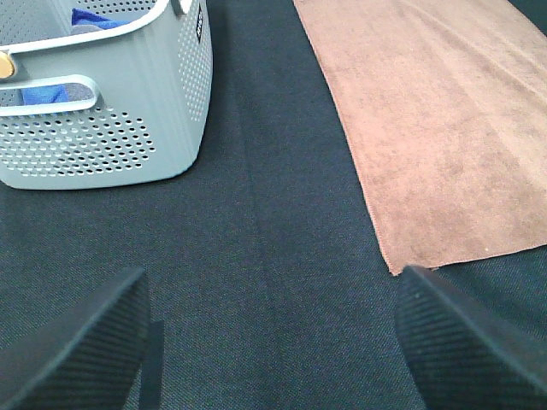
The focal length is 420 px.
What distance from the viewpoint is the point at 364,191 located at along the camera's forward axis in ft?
1.460

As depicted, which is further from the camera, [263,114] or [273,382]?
[263,114]

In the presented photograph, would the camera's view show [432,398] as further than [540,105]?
No

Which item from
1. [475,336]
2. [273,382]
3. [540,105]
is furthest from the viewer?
[540,105]

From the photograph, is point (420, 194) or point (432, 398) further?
point (420, 194)

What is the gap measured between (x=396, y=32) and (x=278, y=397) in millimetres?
526

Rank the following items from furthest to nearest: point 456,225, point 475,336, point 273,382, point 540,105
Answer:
point 540,105 > point 456,225 > point 273,382 > point 475,336

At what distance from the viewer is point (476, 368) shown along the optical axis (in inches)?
3.16

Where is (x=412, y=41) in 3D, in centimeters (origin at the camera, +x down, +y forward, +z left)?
(-20.8, 61.1, -20.2)

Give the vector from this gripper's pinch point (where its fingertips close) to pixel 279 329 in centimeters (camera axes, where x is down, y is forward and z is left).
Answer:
(8.8, 23.2, -0.7)

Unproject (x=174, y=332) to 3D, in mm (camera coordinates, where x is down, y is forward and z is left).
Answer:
(123, 356, 82)

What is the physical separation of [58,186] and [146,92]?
16.7cm

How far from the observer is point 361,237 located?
16.01 inches

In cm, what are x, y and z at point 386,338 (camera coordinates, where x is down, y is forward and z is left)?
(12.4, 34.4, -9.3)

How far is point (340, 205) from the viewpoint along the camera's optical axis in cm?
43.3

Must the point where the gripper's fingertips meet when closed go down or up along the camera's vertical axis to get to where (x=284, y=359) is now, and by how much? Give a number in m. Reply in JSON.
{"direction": "down", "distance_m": 0.106}

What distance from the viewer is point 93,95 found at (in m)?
0.354

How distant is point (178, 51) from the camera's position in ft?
1.288

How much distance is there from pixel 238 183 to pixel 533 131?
1.117ft

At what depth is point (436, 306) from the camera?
97 millimetres

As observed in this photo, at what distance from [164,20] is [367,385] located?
13.06 inches

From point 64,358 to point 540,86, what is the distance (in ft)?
1.986

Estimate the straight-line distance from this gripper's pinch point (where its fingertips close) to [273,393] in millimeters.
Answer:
237

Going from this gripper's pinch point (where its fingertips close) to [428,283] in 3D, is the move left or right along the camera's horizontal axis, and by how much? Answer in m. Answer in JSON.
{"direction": "right", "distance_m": 0.039}

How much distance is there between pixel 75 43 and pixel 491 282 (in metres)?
0.391

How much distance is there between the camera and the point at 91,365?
0.279 ft

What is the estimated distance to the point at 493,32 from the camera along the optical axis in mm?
609
